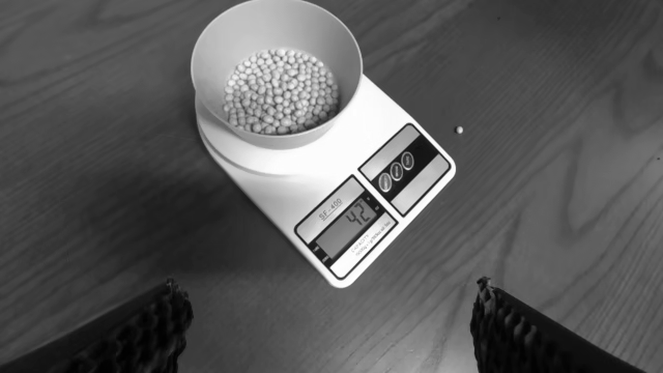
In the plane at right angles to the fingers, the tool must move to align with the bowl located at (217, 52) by nine centimetres to the left and five centimetres up.
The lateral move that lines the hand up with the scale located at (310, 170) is two centimetres to the left.
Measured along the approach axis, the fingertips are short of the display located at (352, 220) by sixteen centimetres.
